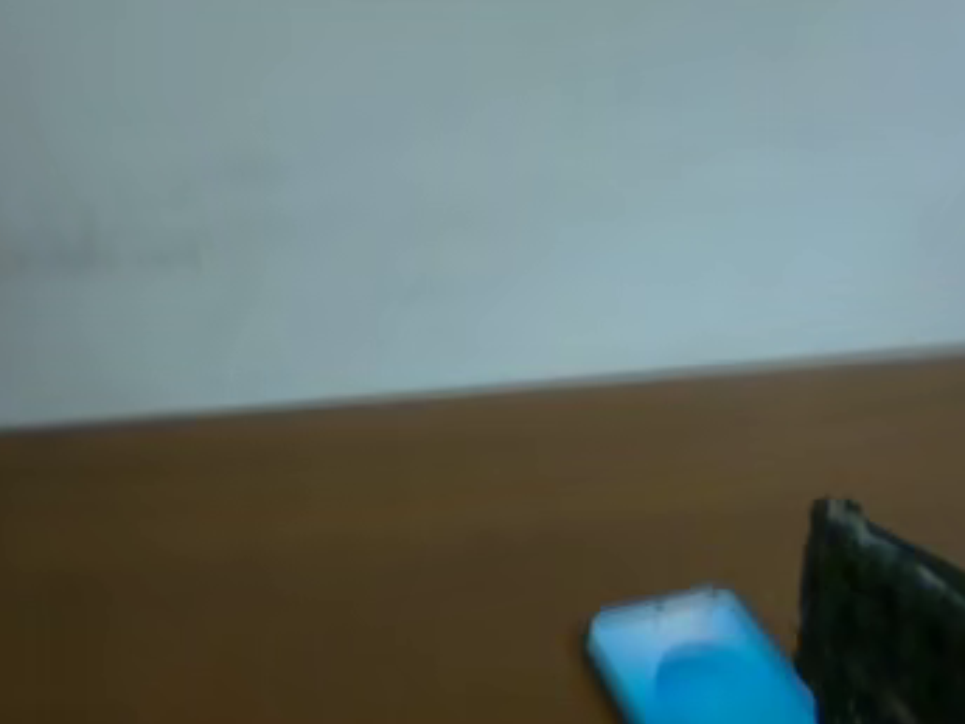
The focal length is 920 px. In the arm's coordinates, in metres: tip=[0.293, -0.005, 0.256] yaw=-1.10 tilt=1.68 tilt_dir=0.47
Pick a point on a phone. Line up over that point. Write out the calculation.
Phone: pixel (702, 680)
Where the gripper would land: below the picture
Offset right in the picture ≈ 0.126 m
Offset up in the picture ≈ 0.225 m
Picture right, in the arm's axes = (cos(yaw), sin(yaw)) = (cos(-1.10), sin(-1.10)) = (0.454, -0.891)
Picture up, in the arm's axes = (-sin(yaw), cos(yaw)) = (0.891, 0.454)
Move = offset right × picture right + offset up × picture up = 0.126 × (0.454, -0.891) + 0.225 × (0.891, 0.454) = (0.258, -0.010) m
Target = tip + move = (0.293, -0.005) + (0.258, -0.010) = (0.551, -0.015) m
Length of the move = √(0.258² + (-0.010)²) = 0.258 m
Lined up before the move (within 0.02 m)? 0.258 ≥ 0.02, so no
